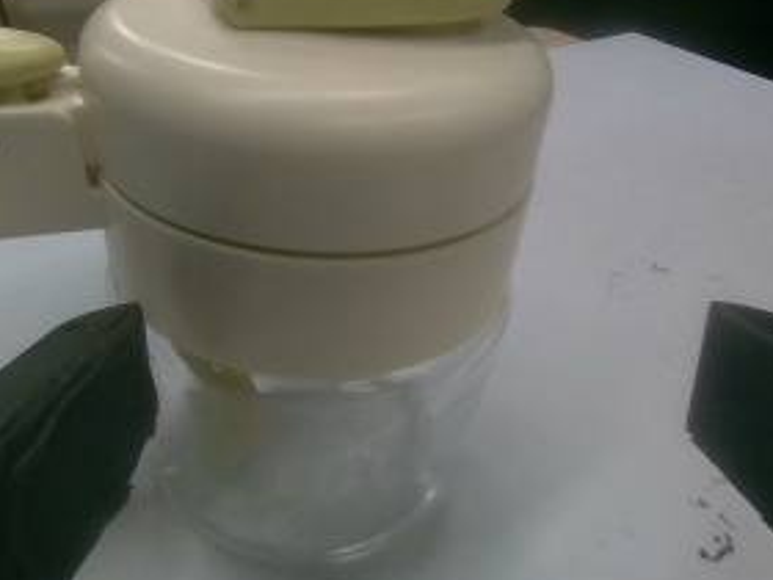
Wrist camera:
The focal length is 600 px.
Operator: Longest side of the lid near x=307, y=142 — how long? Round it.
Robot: About 7 centimeters
